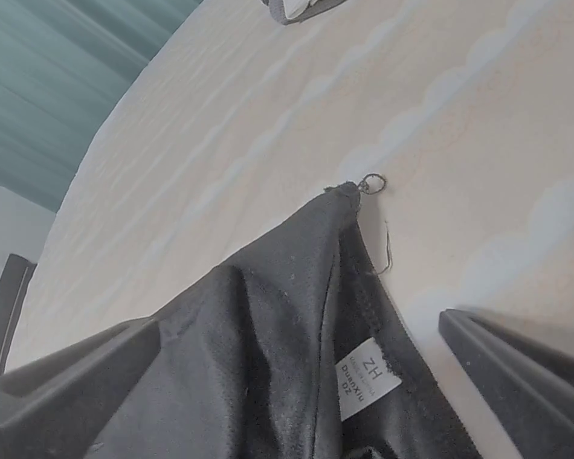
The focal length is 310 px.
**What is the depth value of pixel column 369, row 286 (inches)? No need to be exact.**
Roughly 5 in.

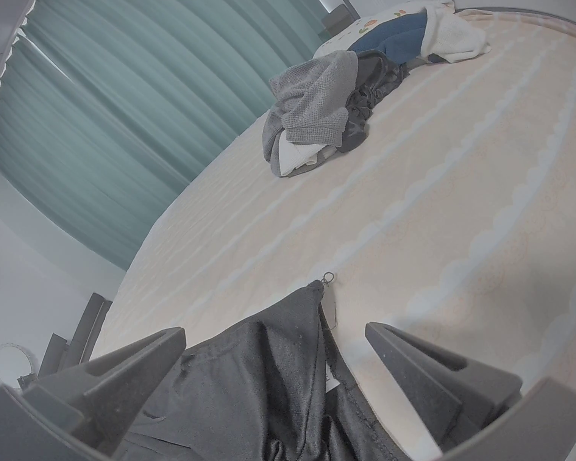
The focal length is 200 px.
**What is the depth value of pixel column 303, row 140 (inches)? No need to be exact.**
Roughly 10 in.

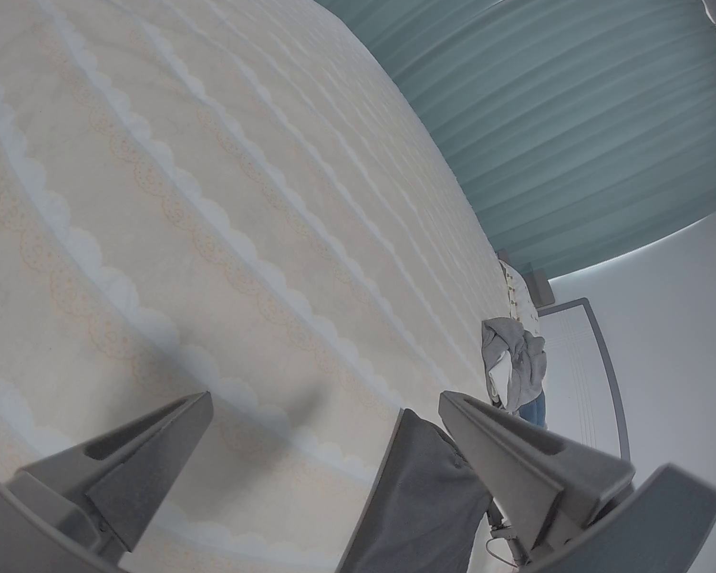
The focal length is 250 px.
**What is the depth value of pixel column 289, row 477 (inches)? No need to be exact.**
Roughly 5 in.

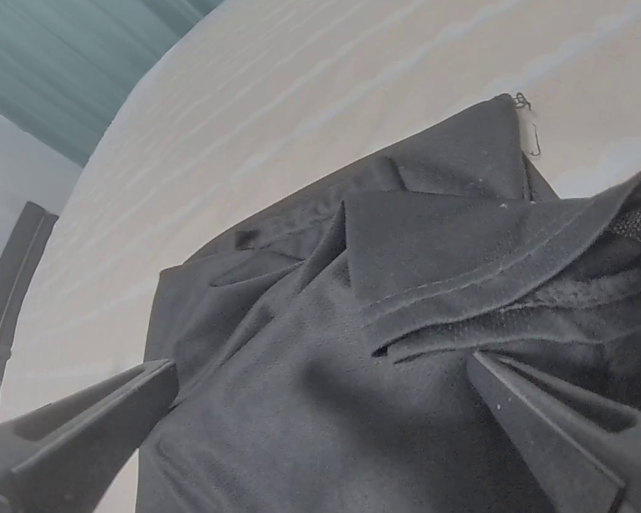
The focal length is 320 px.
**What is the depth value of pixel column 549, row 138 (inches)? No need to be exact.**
Roughly 5 in.

